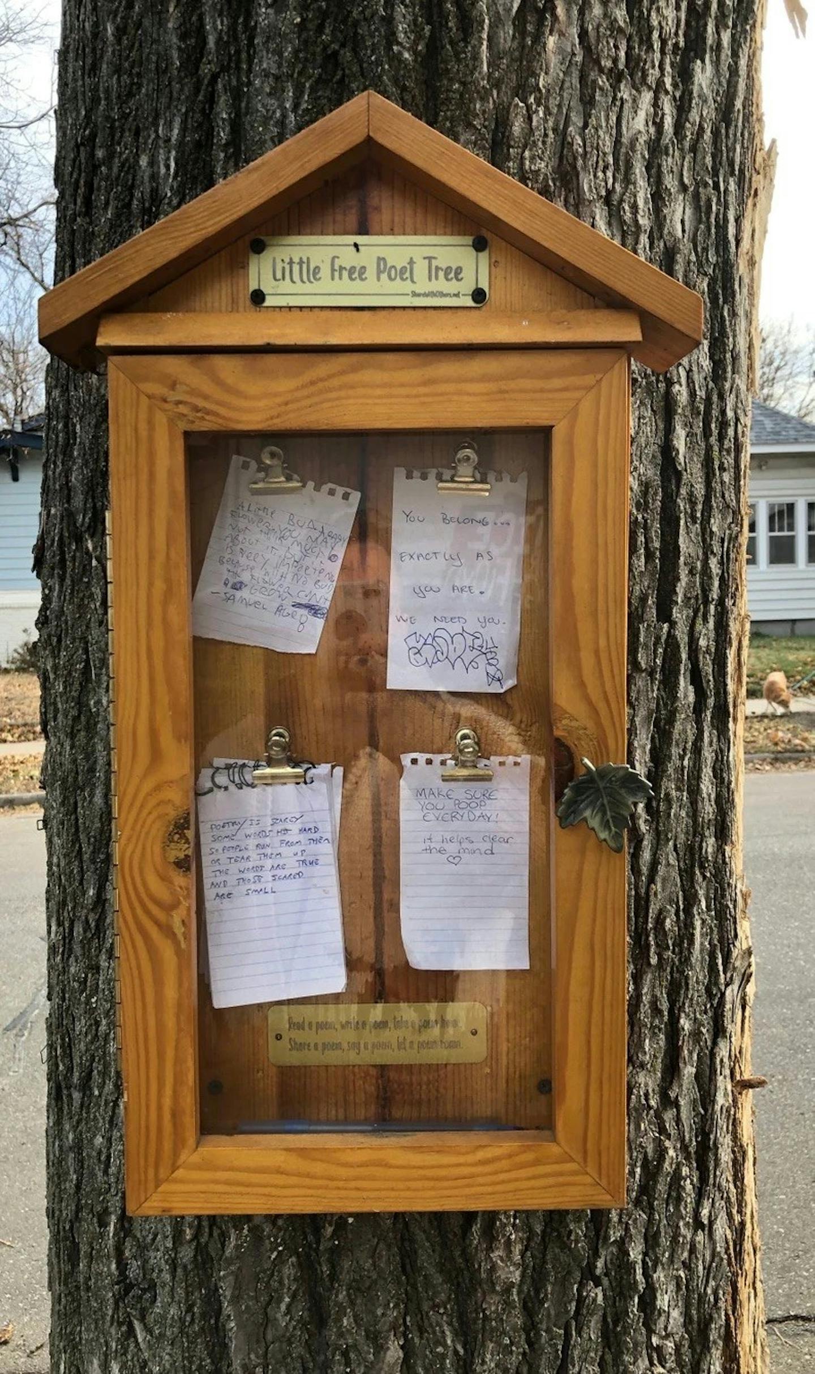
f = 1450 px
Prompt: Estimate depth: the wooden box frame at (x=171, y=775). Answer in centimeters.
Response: 79.6 centimeters.

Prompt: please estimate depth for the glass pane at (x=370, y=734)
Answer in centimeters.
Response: 83.8 centimeters.

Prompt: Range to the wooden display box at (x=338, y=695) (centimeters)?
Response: 83.6 centimeters.

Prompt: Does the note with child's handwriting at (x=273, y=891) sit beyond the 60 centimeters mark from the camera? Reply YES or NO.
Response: YES.

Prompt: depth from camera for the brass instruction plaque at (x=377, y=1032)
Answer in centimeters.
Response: 84.5 centimeters.

